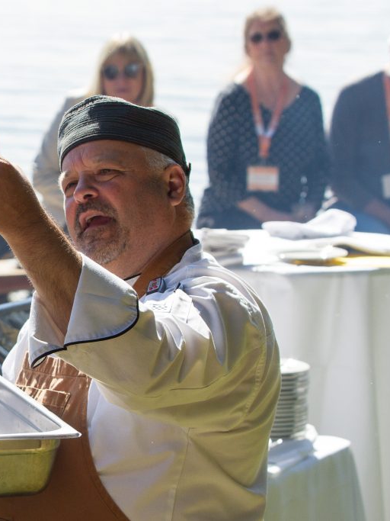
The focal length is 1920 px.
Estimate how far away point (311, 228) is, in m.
7.262
